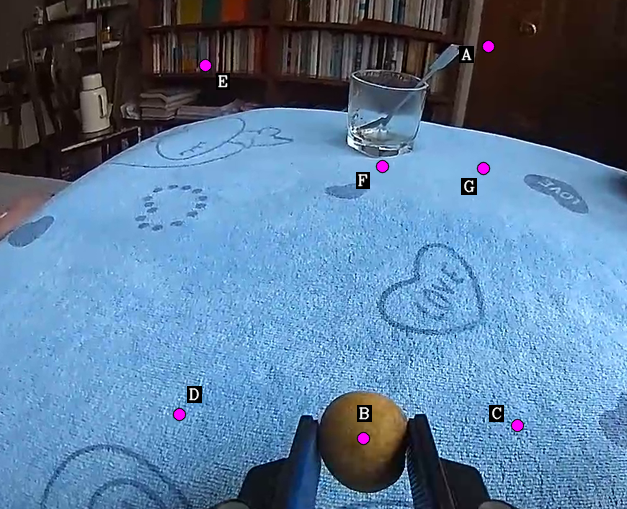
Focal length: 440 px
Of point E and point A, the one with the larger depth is point E.
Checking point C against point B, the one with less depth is point B.
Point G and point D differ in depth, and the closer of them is point D.
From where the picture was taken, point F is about 15.5 in away.
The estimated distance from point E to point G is 81.2 in.
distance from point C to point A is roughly 77.1 in
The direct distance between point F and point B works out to 12.6 in.
